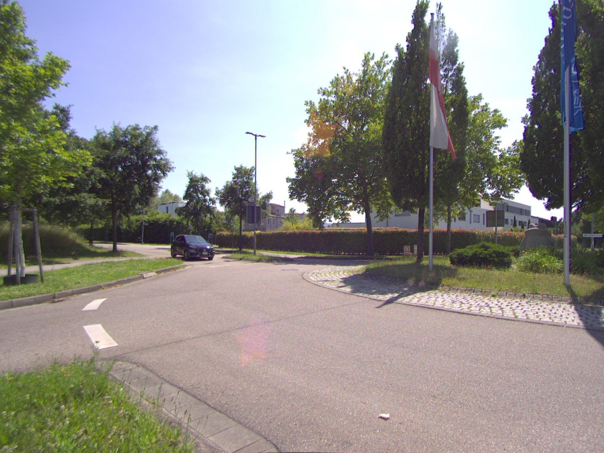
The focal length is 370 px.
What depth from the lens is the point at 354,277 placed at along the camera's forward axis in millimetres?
11277

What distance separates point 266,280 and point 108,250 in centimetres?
2057

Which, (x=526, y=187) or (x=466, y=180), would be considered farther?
(x=466, y=180)

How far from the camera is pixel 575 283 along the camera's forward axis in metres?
8.70

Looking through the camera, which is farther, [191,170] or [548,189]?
[191,170]

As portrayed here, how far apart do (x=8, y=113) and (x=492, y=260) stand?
14.5 meters

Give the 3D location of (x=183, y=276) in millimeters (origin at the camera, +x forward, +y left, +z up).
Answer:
(12160, 3899, -1575)

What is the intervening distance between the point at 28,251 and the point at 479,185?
95.5 ft

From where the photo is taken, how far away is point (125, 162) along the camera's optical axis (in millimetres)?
26750

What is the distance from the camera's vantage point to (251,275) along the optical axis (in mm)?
12337

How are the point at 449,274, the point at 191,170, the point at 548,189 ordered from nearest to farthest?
the point at 449,274 < the point at 548,189 < the point at 191,170

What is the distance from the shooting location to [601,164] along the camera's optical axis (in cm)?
958

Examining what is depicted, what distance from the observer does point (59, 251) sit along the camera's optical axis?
23402mm

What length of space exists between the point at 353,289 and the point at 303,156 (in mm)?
20335

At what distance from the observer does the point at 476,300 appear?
24.7 ft

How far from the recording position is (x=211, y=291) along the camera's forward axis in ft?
29.8

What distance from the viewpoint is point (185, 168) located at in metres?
40.8

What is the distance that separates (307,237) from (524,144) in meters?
26.8

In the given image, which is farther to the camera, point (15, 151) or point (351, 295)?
point (15, 151)

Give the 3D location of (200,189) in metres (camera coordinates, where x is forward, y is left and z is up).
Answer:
(40.40, 11.07, 3.85)

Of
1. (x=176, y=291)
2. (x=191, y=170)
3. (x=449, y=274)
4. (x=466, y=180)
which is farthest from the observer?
(x=191, y=170)

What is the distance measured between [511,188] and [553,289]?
950 inches

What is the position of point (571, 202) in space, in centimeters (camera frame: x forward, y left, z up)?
(1546, -1115, 97)
